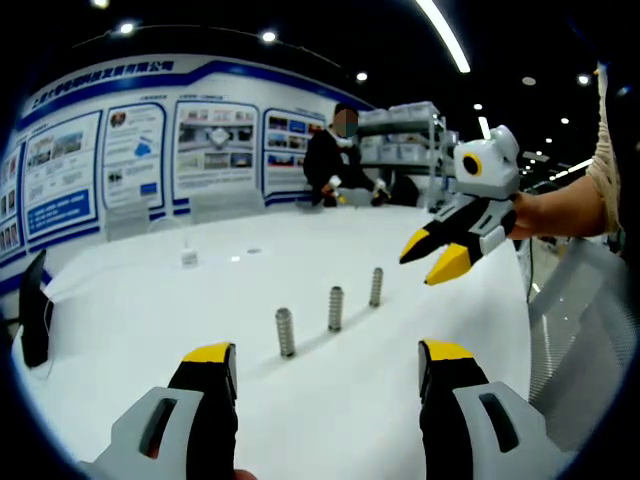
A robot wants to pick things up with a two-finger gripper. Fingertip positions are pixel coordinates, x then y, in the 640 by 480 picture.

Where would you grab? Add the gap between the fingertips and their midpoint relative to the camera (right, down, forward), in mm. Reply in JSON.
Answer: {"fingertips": [[320, 312], [350, 309]], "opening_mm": 36, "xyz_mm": [15, 76, 237]}

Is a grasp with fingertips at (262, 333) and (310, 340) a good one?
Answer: Yes

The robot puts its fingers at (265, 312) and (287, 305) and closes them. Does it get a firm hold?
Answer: No

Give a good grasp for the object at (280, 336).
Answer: [[271, 329], [303, 342]]

